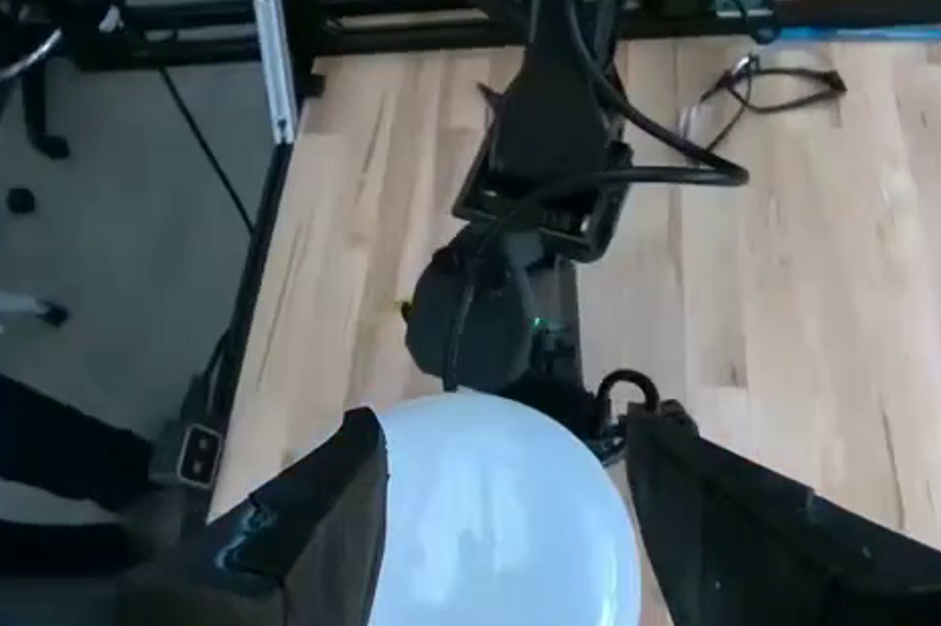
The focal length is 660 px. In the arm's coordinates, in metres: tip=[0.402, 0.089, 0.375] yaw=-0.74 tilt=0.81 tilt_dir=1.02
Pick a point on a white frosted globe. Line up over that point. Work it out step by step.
White frosted globe: at (489, 568)
Going straight down, the gripper lands at: (573, 584)
Offset right in the image ≈ -0.016 m
Offset up in the image ≈ -0.013 m (as if seen from straight overhead; perspective puts the point's pixel above the landing spot)
Image right, in the arm's axes = (cos(yaw), sin(yaw)) = (cos(-0.74), sin(-0.74)) = (0.738, -0.674)
Image up, in the arm's axes = (-sin(yaw), cos(yaw)) = (0.674, 0.738)
Move = offset right × image right + offset up × image up = -0.016 × (0.738, -0.674) + (-0.013) × (0.674, 0.738) = (-0.021, 0.001) m
Goal = tip + move = (0.402, 0.089) + (-0.021, 0.001) = (0.381, 0.090) m
Distance to move = √((-0.021)² + 0.001²) = 0.021 m
Lined up to begin with (within 0.02 m)? 0.021 ≥ 0.02, so no
